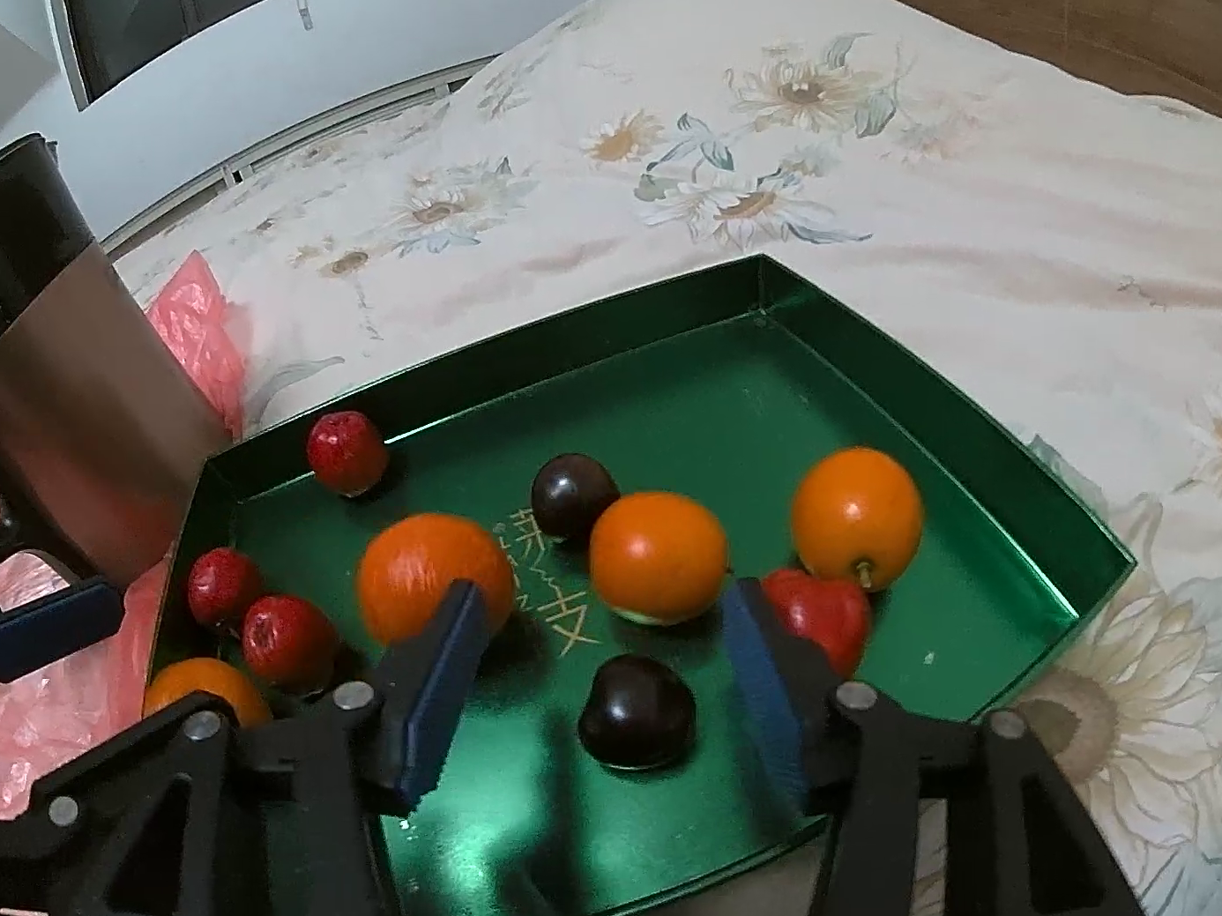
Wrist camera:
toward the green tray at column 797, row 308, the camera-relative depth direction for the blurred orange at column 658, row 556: farther
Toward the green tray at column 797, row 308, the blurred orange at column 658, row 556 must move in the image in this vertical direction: up.
